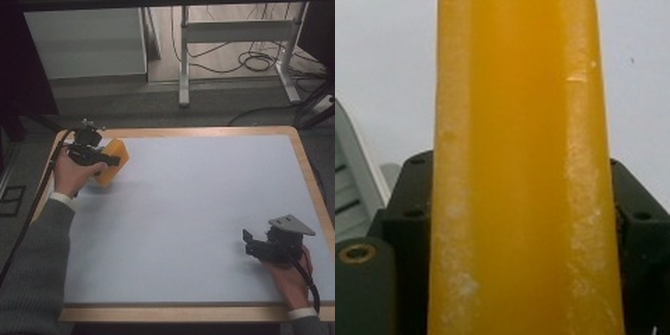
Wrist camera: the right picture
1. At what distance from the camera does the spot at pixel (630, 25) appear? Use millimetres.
Roughly 285 mm
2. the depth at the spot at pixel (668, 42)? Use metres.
Roughly 0.284 m
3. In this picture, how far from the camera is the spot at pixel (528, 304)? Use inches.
Roughly 2.4 in
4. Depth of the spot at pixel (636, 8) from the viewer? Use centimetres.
Roughly 29.1 cm
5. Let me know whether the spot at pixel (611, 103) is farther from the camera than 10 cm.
Yep
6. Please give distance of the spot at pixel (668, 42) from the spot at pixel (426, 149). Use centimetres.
Roughly 16.9 cm
